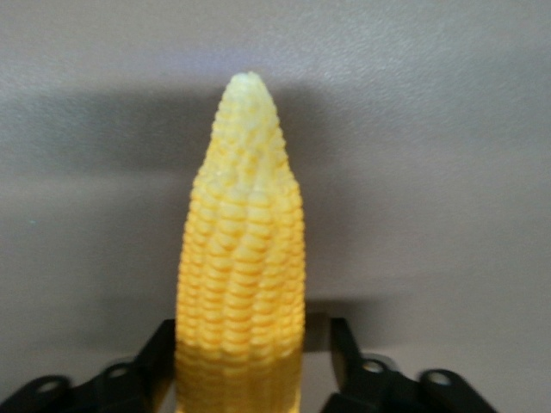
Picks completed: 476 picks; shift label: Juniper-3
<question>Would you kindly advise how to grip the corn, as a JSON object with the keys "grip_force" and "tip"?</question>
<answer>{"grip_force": "gentle but firm", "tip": "Hold it around the thicker part and avoid crushing the kernels."}</answer>
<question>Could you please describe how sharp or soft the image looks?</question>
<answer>The image looks rather soft and slightly blurry, with little fine detail.</answer>
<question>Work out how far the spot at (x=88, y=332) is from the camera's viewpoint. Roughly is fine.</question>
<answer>15 centimetres</answer>
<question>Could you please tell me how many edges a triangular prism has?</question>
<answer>A triangular prism has nine edges.</answer>
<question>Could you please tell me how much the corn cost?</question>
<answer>Sorry, the photo can't show that.</answer>
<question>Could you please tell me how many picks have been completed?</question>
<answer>476 picks</answer>
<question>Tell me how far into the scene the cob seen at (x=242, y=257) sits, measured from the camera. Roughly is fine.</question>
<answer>10 centimetres</answer>
